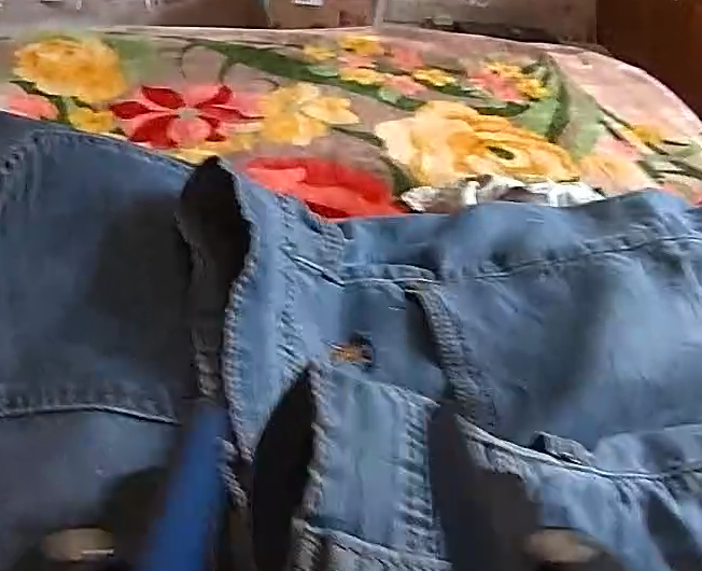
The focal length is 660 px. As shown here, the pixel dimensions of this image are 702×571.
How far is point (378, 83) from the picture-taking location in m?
1.02

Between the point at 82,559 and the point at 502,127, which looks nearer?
the point at 82,559

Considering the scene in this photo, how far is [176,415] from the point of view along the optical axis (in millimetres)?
194

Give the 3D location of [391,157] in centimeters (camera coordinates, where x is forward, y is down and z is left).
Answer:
(85.8, -16.6, -5.3)

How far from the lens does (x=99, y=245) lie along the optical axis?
235mm

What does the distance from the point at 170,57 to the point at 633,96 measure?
84.0cm

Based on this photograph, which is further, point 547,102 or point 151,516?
point 547,102

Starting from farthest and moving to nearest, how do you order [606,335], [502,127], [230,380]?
[502,127], [606,335], [230,380]

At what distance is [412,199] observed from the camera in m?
0.78

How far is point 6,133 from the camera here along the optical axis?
247 mm

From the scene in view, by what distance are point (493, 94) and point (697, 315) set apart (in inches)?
33.14

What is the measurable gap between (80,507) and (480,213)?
25.0cm

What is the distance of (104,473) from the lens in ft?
0.56

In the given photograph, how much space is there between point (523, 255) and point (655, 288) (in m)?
0.07

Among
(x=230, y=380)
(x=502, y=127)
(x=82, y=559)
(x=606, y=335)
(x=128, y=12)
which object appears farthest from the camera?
(x=128, y=12)

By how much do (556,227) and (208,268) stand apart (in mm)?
191

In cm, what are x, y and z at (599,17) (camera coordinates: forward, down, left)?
(190.3, -84.5, -80.5)

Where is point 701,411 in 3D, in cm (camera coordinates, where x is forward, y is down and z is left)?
(25.1, 5.4, -14.9)

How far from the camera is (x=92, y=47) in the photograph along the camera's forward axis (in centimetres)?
96.8

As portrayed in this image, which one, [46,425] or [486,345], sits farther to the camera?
[486,345]

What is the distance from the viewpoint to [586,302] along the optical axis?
0.960ft

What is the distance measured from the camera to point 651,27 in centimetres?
167.2

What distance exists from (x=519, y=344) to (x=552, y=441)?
0.06 m
